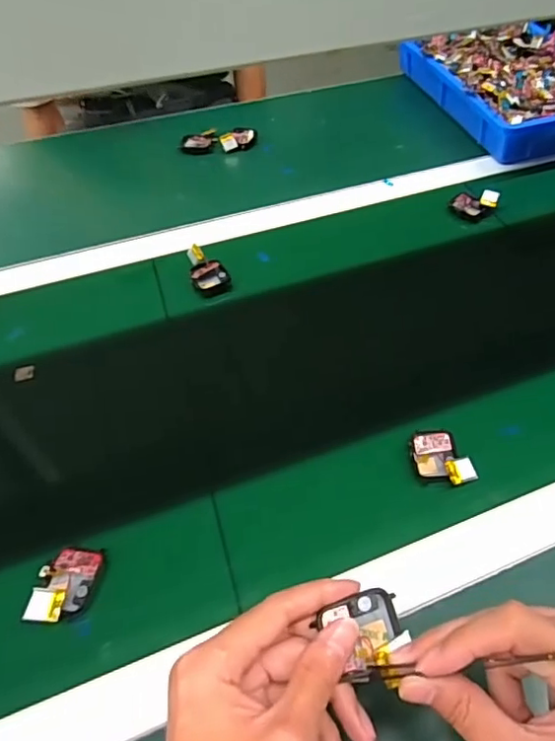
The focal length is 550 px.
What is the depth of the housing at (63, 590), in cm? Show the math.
Edges: (79, 548), (51, 624)
Physical span ≈ 5.7 cm
Span in pixels = √((79 - 51)² + (624 - 548)²) = 81 px
Depth = focal length · physical span / span in pixels = 550 · 5.7 / 81 = 38.7 cm
